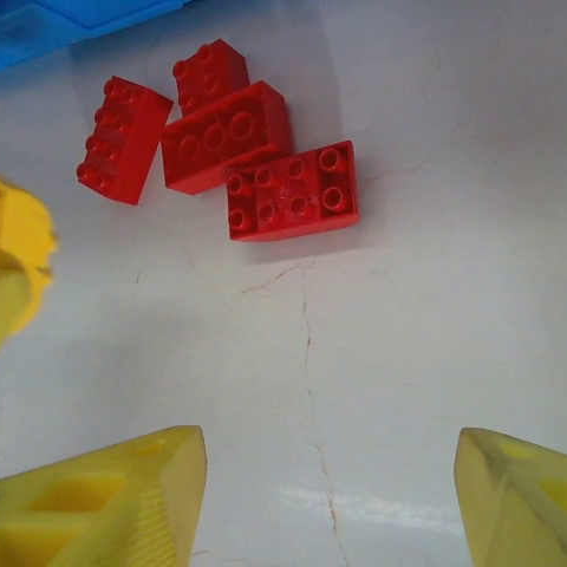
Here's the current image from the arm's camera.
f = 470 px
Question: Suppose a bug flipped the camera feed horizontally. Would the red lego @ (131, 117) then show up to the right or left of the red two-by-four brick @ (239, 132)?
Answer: Right.

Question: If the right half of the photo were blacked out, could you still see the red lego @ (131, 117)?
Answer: Yes.

